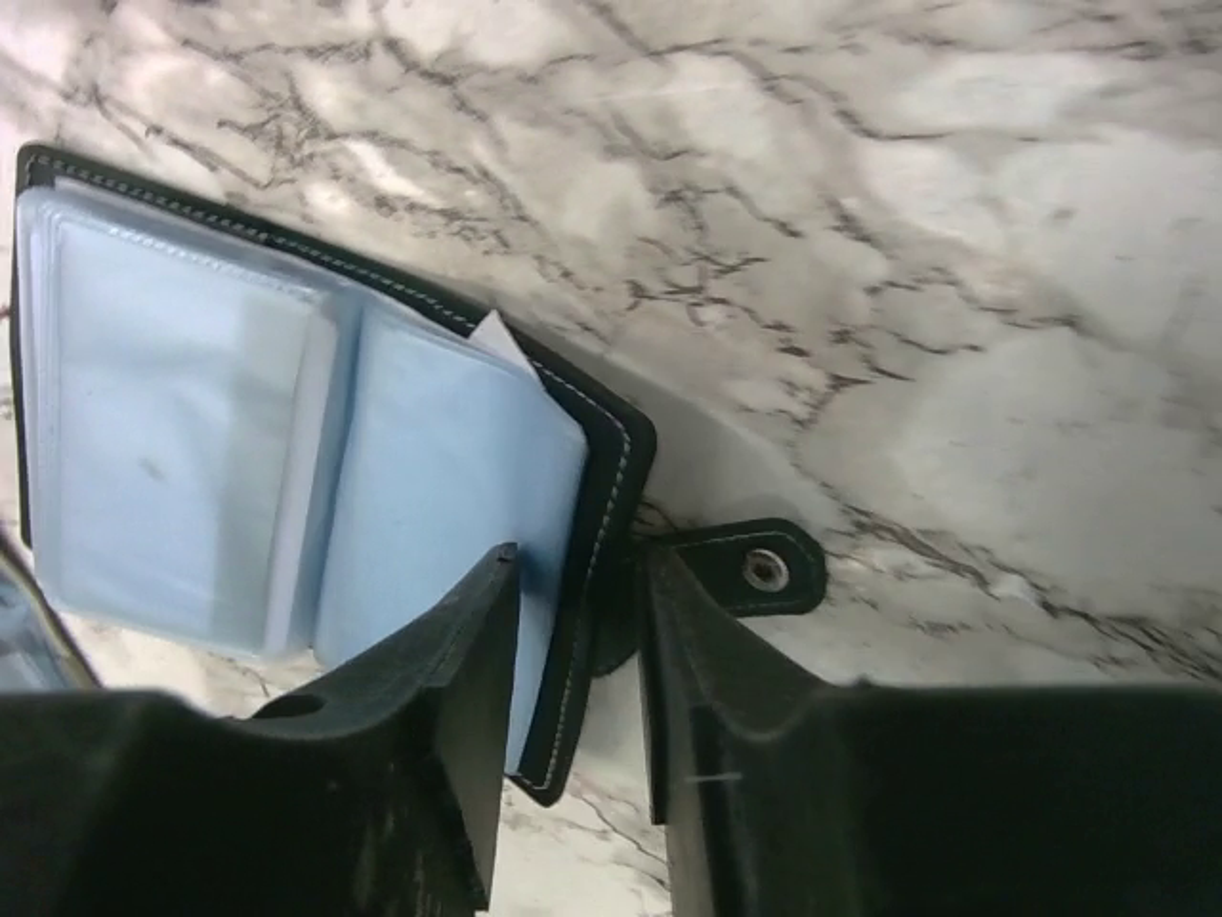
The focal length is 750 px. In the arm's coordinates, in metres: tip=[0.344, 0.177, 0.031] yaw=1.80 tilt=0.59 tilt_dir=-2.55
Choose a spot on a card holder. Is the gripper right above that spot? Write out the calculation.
Card holder: pixel (554, 467)
Spot straight below the gripper: (587, 562)
Gap right in the picture ≈ -0.004 m
Gap up in the picture ≈ 0.022 m
Picture right, in the arm's axes = (cos(yaw), sin(yaw)) = (cos(1.80), sin(1.80)) = (-0.227, 0.974)
Picture up, in the arm's axes = (-sin(yaw), cos(yaw)) = (-0.974, -0.227)
Move = gap right × picture right + gap up × picture up = -0.004 × (-0.227, 0.974) + 0.022 × (-0.974, -0.227) = (-0.021, -0.009) m
New position = tip + move = (0.344, 0.177) + (-0.021, -0.009) = (0.323, 0.168) m
Length of the move = √((-0.021)² + (-0.009)²) = 0.023 m
Lined up (within 0.02 m)? 0.023 ≥ 0.02, so no
